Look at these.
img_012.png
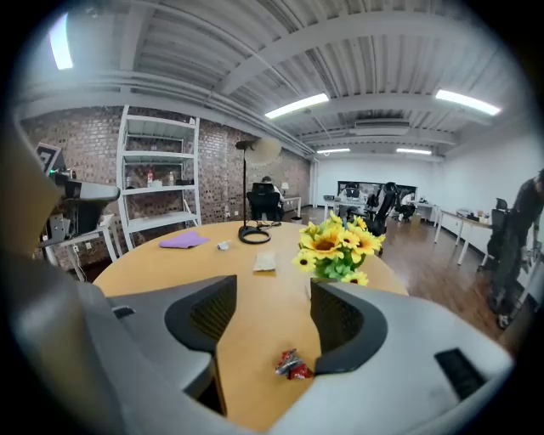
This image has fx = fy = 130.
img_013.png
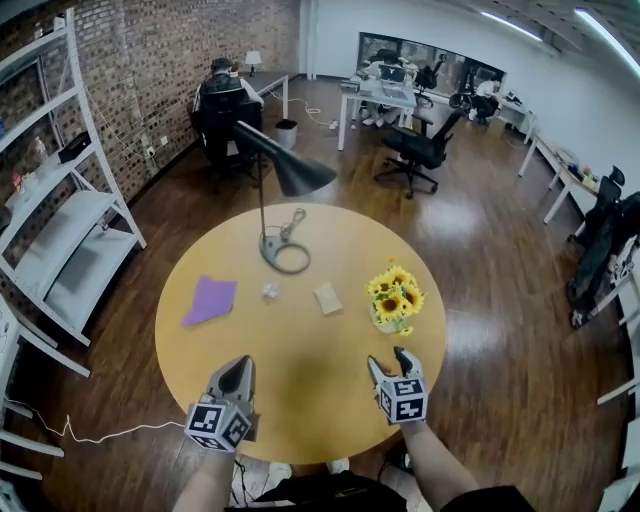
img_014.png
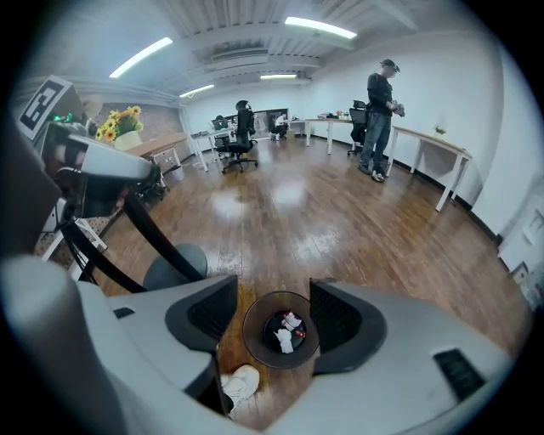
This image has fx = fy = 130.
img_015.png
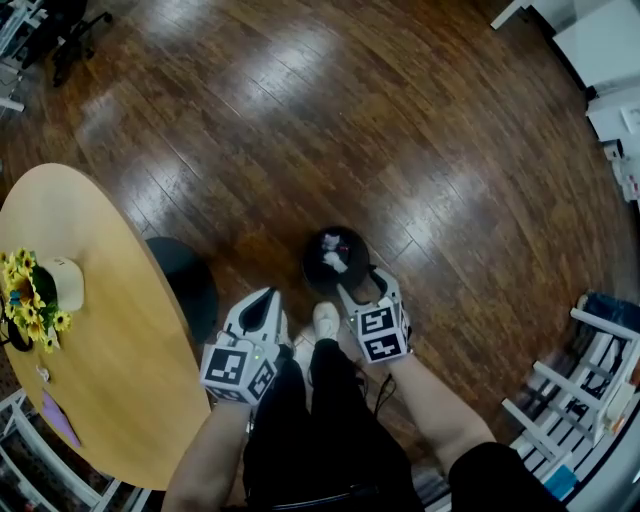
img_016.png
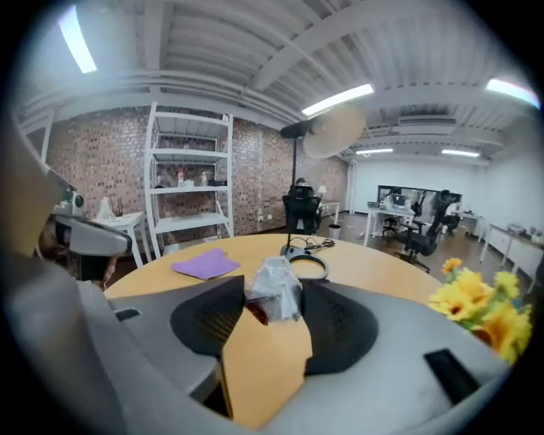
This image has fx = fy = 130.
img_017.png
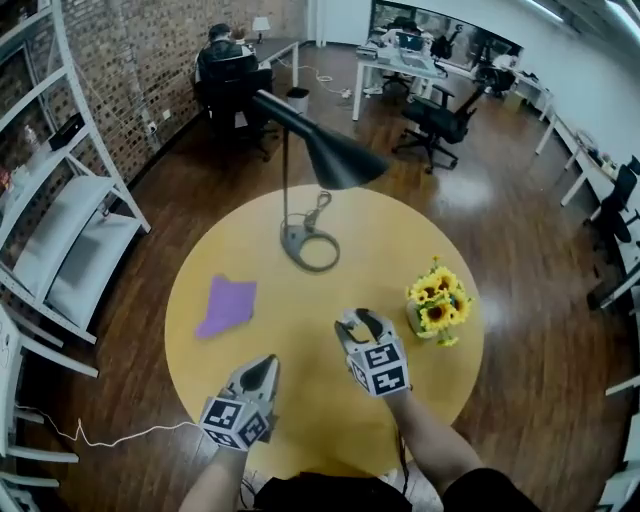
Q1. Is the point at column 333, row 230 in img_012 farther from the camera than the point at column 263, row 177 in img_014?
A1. No

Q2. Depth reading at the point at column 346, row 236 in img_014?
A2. 0.83 m

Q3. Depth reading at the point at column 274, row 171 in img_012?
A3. 3.90 m

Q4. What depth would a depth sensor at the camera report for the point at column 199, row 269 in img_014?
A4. 0.76 m

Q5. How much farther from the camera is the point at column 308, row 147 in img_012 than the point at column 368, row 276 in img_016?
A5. 4.18 m

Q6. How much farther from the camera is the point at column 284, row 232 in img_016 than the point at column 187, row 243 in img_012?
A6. 2.49 m

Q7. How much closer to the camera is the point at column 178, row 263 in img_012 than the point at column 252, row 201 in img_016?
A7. 2.19 m

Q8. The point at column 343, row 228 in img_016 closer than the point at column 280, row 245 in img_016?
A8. No

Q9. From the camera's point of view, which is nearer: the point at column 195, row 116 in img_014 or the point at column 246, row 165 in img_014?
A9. The point at column 246, row 165 in img_014

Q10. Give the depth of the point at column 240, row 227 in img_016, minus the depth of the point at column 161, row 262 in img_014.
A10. 1.65 m

